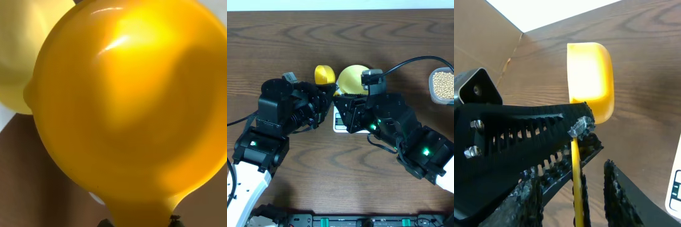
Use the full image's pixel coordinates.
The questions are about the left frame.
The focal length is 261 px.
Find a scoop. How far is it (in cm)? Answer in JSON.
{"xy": [138, 105], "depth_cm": 10.0}
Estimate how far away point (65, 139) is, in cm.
8.9
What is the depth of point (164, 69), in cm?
9.8
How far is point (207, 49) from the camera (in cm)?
8.5
